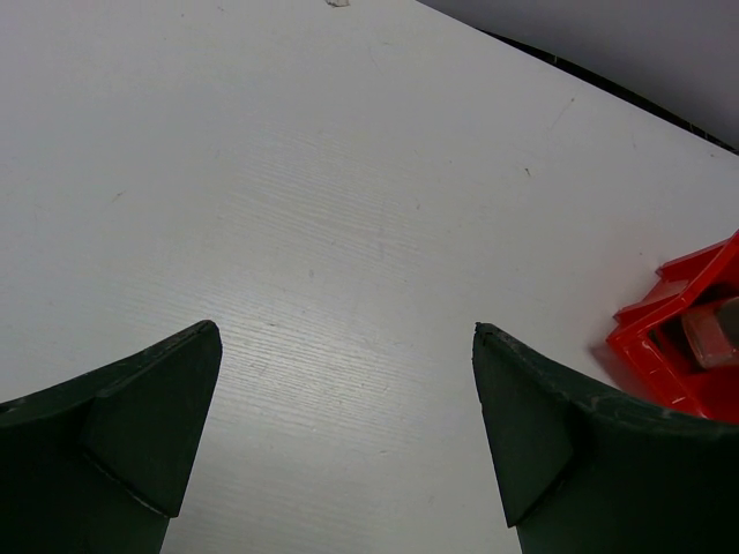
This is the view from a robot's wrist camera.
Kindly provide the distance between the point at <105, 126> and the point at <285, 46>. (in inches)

7.1

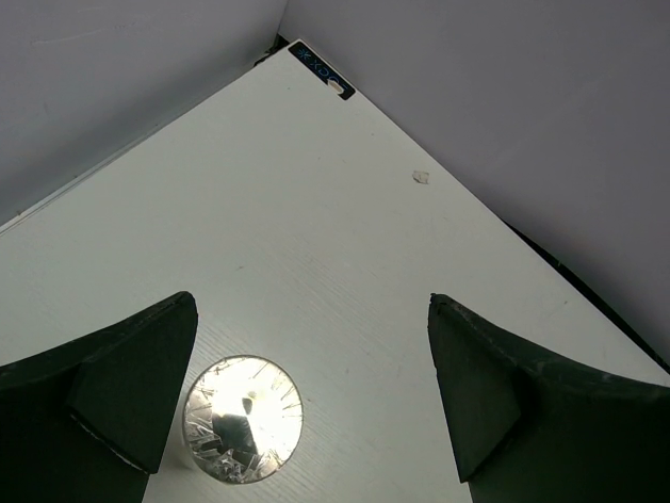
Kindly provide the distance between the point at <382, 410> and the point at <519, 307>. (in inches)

10.6

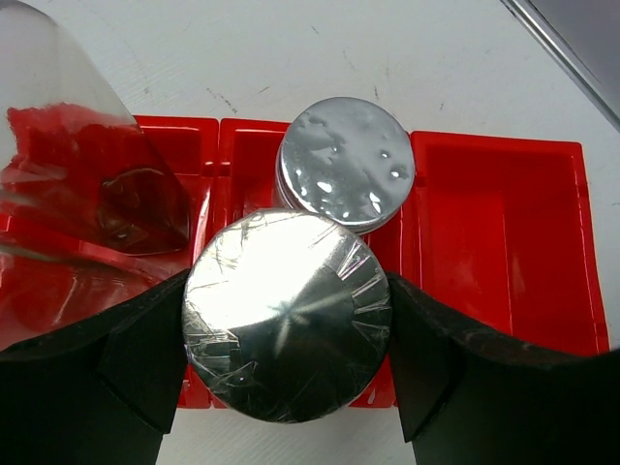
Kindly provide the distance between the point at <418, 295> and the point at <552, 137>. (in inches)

12.5

